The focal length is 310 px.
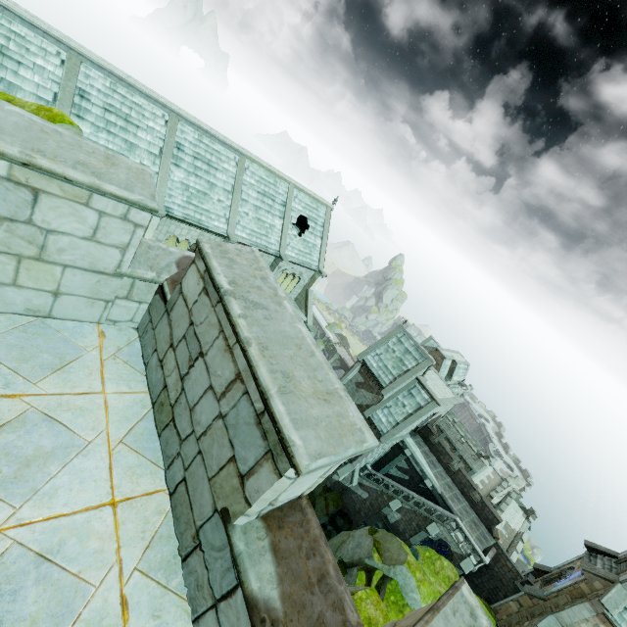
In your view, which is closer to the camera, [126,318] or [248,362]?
[248,362]

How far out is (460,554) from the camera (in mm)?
26609

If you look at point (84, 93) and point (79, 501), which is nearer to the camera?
point (79, 501)

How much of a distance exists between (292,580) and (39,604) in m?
1.55

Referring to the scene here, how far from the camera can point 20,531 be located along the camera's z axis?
82.6 inches

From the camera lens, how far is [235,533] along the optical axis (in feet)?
6.86

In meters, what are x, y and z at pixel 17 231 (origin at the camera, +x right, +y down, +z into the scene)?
(-2.55, -0.70, 2.70)

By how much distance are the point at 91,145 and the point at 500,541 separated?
40940 mm

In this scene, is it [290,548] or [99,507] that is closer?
[290,548]

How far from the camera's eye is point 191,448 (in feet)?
8.66

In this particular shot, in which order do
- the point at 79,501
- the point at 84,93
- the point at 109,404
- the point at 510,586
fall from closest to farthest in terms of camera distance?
the point at 79,501, the point at 109,404, the point at 84,93, the point at 510,586

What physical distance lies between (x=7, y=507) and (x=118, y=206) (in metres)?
2.47

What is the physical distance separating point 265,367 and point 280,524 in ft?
3.77

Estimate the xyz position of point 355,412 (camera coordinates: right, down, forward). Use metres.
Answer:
(0.30, 0.72, 2.27)

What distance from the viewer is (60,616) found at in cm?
193

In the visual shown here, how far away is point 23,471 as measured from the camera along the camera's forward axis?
2.33 metres

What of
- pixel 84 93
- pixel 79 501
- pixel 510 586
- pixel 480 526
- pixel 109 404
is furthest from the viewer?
pixel 480 526

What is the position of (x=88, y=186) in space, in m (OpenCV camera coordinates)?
(-1.94, -1.09, 2.70)

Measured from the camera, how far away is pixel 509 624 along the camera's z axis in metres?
24.0

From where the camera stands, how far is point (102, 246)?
10.2ft

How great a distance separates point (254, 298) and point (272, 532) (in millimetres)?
1778

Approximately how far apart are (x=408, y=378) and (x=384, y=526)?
14727mm

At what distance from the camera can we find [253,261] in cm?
326
